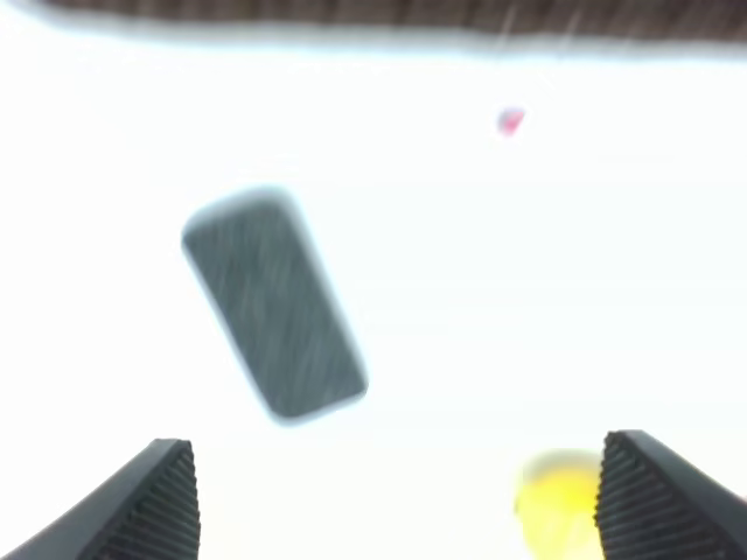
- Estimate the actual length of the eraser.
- 4.1 in.
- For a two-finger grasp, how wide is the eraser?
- 1.8 in.
